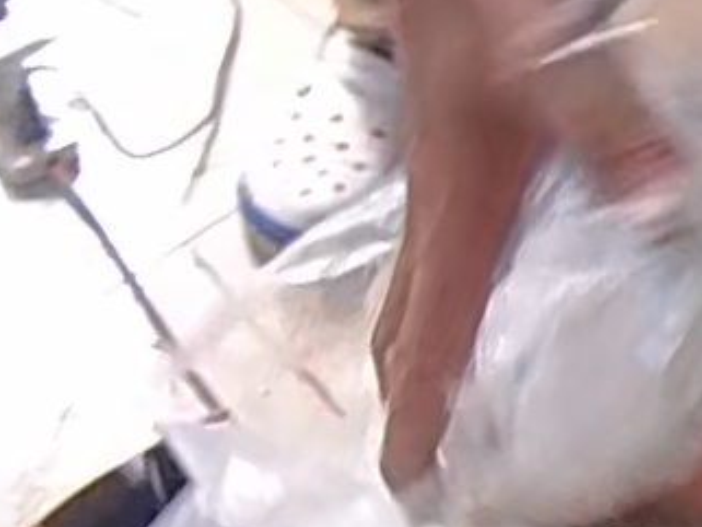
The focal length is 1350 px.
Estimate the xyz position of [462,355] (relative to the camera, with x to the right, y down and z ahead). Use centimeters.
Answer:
(3.2, 2.7, 39.8)

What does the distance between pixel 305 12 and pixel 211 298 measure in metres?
0.35

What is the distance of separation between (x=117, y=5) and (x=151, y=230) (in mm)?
265

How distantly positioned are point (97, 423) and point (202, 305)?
107 millimetres

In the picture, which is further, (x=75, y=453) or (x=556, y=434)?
(x=75, y=453)

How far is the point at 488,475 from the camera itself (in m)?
0.39

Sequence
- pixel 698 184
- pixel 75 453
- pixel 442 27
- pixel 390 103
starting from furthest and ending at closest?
pixel 390 103, pixel 75 453, pixel 442 27, pixel 698 184

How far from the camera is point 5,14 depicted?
3.349ft

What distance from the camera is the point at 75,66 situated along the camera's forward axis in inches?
38.15

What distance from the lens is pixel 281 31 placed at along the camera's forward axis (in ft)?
3.61

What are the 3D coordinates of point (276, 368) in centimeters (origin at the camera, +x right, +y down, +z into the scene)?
(-4.7, 6.6, 85.3)

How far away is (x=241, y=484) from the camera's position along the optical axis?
439 millimetres

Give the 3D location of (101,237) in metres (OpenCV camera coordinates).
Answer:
(-0.174, -0.018, 0.929)

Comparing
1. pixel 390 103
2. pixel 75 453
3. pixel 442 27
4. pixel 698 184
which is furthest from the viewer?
pixel 390 103

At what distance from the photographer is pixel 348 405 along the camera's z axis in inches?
32.15

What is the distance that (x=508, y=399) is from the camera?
1.226 feet

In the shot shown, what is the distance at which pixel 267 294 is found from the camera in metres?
0.88

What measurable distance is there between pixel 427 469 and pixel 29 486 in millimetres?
448

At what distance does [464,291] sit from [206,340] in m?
0.48

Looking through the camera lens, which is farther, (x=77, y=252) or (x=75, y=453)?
(x=77, y=252)

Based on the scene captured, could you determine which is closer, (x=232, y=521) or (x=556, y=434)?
(x=556, y=434)

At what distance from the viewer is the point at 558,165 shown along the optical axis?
38.0cm

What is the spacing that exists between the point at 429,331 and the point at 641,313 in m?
0.08
